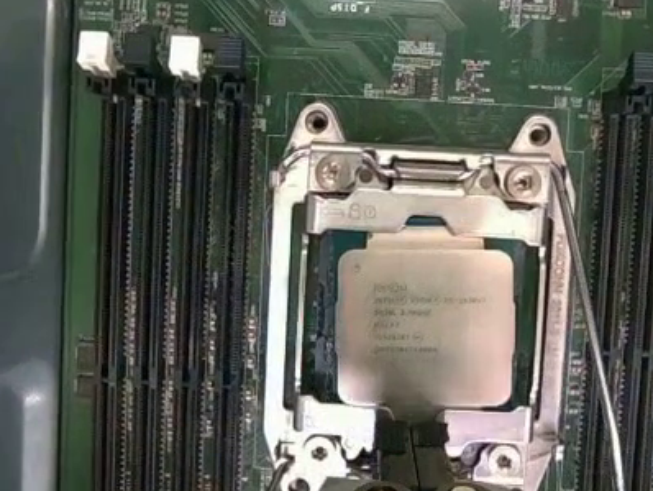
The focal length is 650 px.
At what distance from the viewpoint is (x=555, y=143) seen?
0.517ft

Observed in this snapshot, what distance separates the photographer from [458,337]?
6.22 inches

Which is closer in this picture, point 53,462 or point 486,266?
point 486,266

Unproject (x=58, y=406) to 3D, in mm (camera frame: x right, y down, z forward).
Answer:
(-68, 41, 175)

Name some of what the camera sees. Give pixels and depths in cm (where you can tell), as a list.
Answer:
- thin wire locking lever (594, 355)
- cpu cover (542, 306): 15.8 cm

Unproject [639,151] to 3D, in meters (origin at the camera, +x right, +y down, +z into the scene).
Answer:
(0.078, -0.023, 0.155)

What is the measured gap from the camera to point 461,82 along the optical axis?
159 mm

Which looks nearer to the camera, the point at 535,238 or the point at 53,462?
the point at 535,238

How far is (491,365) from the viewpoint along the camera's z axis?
0.520ft

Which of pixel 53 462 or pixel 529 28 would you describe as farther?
pixel 53 462

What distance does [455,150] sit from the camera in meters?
0.157

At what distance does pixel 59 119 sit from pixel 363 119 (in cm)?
7.5

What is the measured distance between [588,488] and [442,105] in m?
0.106

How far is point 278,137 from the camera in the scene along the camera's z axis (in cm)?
16.3

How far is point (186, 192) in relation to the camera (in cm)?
16.4

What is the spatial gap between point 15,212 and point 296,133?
0.066 m

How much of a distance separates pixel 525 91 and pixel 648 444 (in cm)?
9.5

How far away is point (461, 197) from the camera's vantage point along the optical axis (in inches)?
6.13
